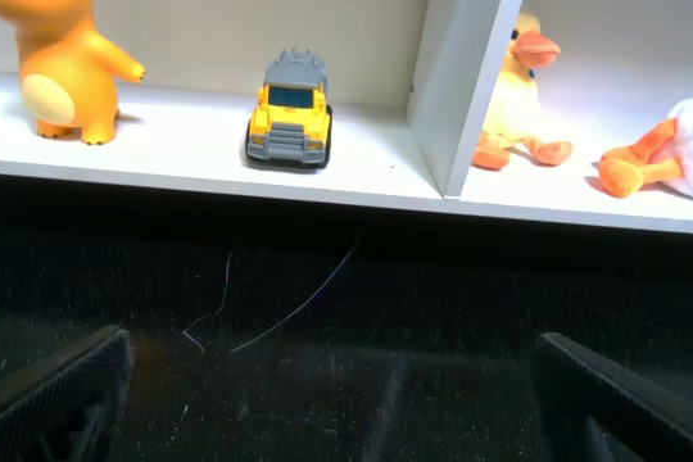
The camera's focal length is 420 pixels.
With a horizontal ruler's zero at the left edge of the photo, which has the larger reading, the truck at column 290, row 122 or the yellow plush duck at column 515, row 111? Format: JSON
Answer: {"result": "the yellow plush duck"}
Someone meant to say 'the right one' of the yellow plush duck at column 515, row 111 and the truck at column 290, row 122, as the camera sees them, but said 'the left one' by mistake. Which did they intend, the truck at column 290, row 122 or the yellow plush duck at column 515, row 111? Format: JSON
Answer: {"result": "the yellow plush duck"}
